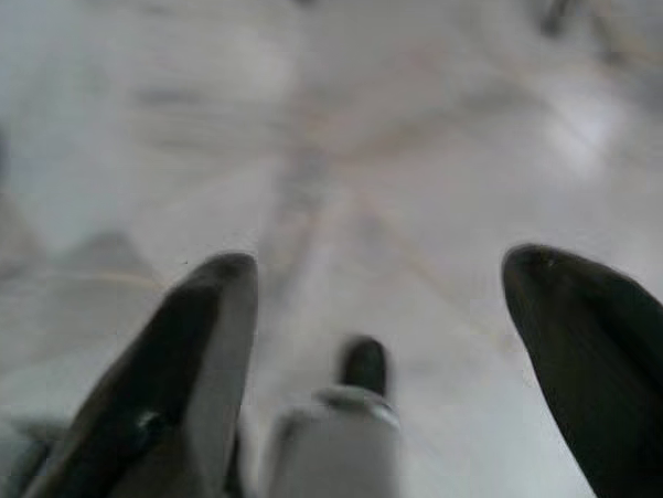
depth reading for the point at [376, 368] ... 61.3 centimetres.
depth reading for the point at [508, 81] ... 78.2 centimetres.
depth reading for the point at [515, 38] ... 79.2 centimetres.
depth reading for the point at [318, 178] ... 73.1 centimetres.
